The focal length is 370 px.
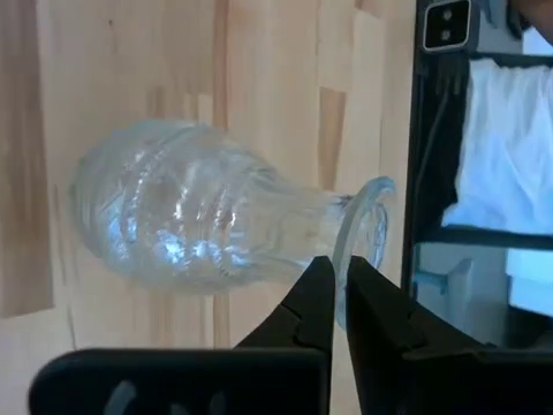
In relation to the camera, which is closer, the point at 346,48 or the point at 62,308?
the point at 62,308

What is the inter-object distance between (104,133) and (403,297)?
0.583 feet

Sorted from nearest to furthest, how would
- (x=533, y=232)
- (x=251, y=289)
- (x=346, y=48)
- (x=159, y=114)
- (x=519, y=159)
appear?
(x=159, y=114) < (x=251, y=289) < (x=346, y=48) < (x=519, y=159) < (x=533, y=232)

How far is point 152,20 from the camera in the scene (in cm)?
20.8

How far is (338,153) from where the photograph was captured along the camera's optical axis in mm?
313

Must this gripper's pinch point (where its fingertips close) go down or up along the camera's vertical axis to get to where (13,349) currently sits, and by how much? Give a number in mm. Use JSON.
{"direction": "down", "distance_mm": 47}

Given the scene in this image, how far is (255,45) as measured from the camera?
0.251m

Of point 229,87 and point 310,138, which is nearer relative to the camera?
point 229,87

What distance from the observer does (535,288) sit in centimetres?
285.1

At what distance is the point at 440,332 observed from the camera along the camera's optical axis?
6.1cm

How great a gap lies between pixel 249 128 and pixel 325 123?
0.075 meters

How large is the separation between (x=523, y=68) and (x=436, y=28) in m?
0.512

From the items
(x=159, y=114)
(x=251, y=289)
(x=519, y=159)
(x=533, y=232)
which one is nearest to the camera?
(x=159, y=114)

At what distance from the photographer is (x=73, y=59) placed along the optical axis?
187mm

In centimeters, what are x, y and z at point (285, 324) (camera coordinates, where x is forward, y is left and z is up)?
(6.6, -0.2, -2.1)

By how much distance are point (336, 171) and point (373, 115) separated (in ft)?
0.233

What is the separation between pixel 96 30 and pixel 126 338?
163mm

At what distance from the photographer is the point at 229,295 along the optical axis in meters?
0.258

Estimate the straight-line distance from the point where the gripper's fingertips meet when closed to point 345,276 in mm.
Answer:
18

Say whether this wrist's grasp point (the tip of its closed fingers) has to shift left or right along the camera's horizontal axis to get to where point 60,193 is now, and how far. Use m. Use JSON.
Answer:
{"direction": "left", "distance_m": 0.124}

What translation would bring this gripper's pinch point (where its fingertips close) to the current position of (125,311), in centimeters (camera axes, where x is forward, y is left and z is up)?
(10.6, 10.3, -3.8)

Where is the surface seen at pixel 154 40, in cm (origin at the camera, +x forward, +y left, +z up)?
(21.0, 6.6, 9.1)

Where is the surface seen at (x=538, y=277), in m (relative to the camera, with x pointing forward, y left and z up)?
(2.824, -2.119, -0.564)

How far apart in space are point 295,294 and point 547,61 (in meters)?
0.902

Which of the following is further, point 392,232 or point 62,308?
point 392,232

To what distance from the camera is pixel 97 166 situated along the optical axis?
197mm

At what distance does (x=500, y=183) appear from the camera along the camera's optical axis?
0.682 metres
